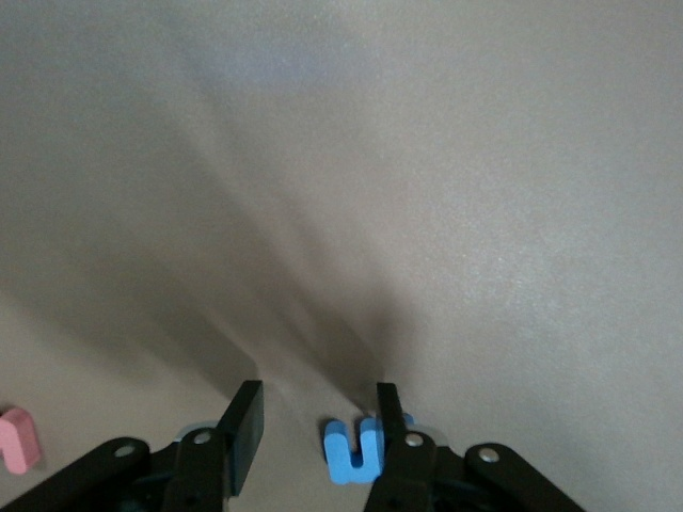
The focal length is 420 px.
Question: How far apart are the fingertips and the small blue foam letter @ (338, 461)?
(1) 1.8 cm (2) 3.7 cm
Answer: (1) 1.8 cm

